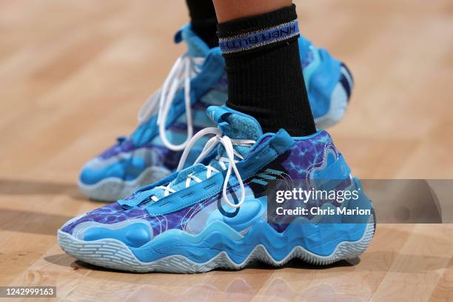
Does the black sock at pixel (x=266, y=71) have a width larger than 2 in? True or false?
true
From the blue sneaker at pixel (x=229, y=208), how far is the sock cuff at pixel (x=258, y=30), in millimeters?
About 174 mm apart.
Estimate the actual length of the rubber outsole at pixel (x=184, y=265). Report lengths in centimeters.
Estimated 28.9 cm.
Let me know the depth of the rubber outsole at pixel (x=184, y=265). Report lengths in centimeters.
It's about 130.6 cm away.
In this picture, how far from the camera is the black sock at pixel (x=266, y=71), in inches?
51.4 in from the camera.
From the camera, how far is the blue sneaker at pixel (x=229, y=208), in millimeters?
Maybe 1303 mm.
